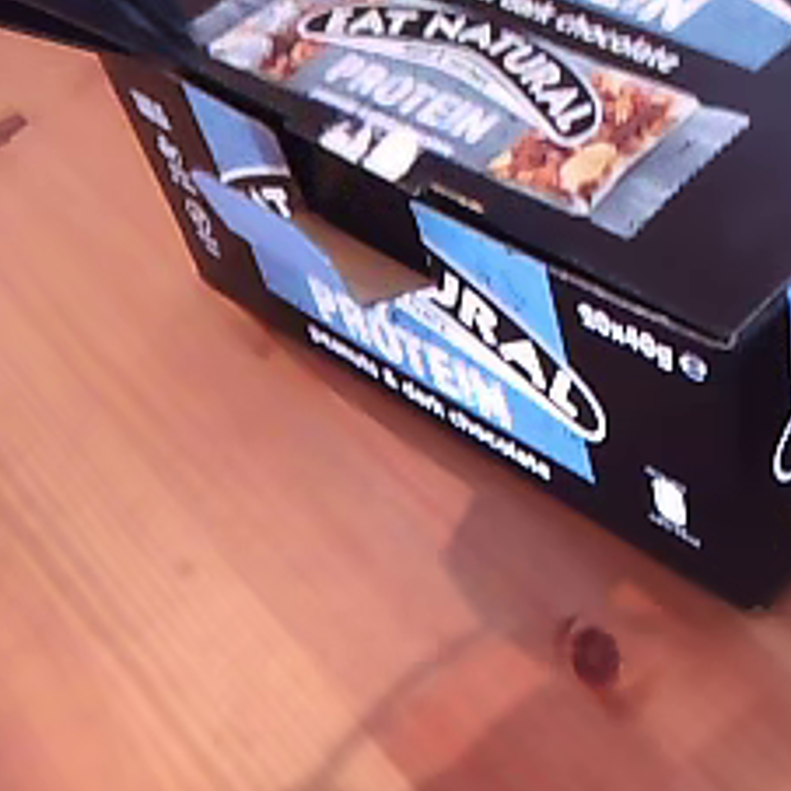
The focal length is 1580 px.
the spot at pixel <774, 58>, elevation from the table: 92 mm.
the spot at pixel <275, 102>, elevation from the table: 93 mm.
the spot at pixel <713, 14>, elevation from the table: 93 mm.
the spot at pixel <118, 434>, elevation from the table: 0 mm.
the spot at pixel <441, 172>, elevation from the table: 93 mm.
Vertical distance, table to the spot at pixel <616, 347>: 75 mm.
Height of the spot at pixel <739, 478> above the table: 51 mm.
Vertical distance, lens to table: 314 mm.
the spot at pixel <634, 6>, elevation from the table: 93 mm.
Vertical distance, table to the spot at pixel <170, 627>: 0 mm.
